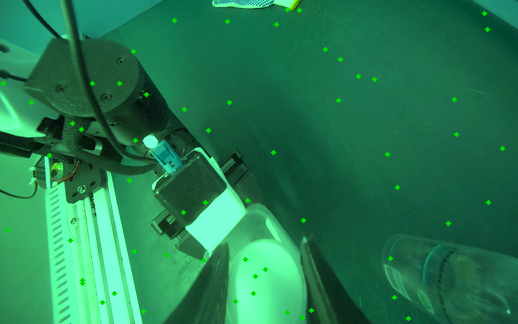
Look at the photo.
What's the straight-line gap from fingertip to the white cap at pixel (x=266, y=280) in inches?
0.7
